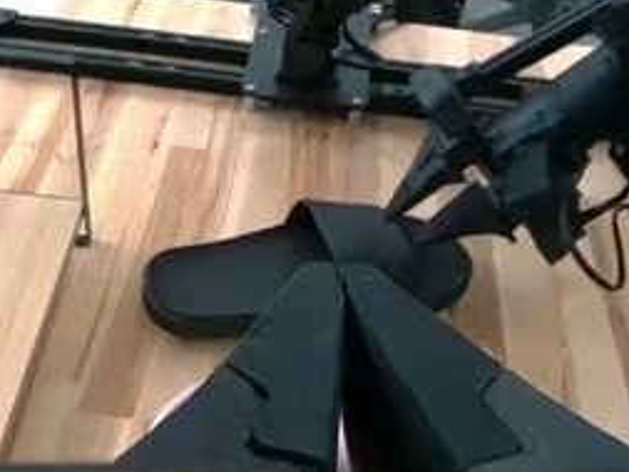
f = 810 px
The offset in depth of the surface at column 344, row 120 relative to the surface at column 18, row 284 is 0.254 metres.
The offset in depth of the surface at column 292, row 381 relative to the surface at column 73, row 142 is -0.685 metres.
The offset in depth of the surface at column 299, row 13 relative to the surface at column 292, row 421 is 0.710 metres.
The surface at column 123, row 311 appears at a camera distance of 0.627 metres.
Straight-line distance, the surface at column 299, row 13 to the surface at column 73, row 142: 0.253 metres.
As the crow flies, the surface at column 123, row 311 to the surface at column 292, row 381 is 0.575 metres.
